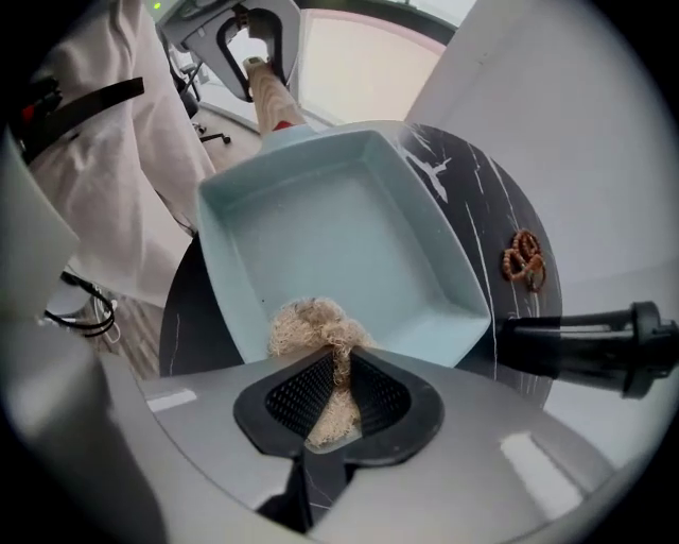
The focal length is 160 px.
Operator: Say whether the pan near 350,239 is located less than 60 millimetres from the camera that shot this. (Y/N)
Robot: N
Operator: is pixel 267,260 behind pixel 470,259 depth-wise
(Y/N)
Robot: N
Operator: What distance separates pixel 273,257 from the camera (mm)? Leave out the unit.
Robot: 120
Operator: Distance between pixel 270,311 and the pan near 350,239 please
(Unit: mm) Leave out the unit.
Robot: 86
Operator: Could you estimate how far pixel 233,176 is from the camera (mm)? Leave out the unit.
Robot: 98
Operator: Can you estimate how far pixel 233,176 is from pixel 273,257 (mm)? Leave out the unit.
Robot: 70
